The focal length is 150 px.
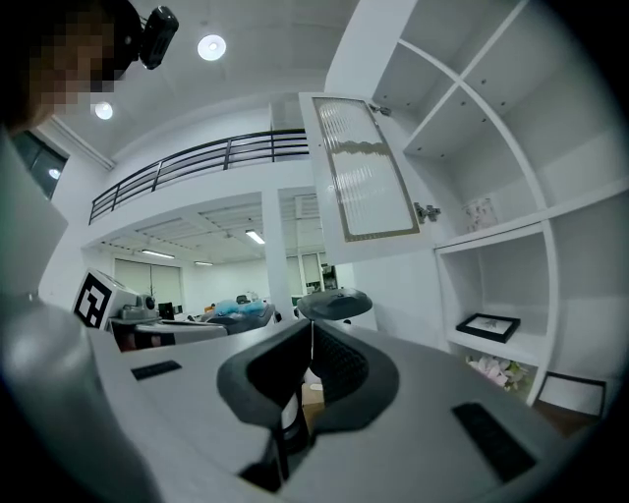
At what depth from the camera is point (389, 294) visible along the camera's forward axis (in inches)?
38.98

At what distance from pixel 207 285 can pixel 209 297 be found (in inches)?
17.03

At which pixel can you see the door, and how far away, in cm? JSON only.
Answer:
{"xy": [364, 172], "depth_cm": 36.1}

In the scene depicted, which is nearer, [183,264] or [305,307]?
[305,307]

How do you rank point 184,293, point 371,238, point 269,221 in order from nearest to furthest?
point 371,238 → point 269,221 → point 184,293

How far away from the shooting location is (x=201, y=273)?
4632mm

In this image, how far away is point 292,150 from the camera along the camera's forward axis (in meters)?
2.198

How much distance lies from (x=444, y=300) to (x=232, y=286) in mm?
5595

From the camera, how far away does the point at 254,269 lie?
194.09 inches

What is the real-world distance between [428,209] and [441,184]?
0.152 metres

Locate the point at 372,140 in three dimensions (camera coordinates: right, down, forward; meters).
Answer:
(0.180, -0.333, 0.387)

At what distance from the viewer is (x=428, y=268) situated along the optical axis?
371 mm

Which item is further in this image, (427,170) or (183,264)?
(183,264)

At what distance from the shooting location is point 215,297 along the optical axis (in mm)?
4597

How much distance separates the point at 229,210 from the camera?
7.965 ft

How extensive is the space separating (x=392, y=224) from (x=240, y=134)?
3235 millimetres

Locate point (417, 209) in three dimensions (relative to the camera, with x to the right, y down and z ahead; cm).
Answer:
(27.8, -10.4, 35.3)

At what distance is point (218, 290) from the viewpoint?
4.639 metres
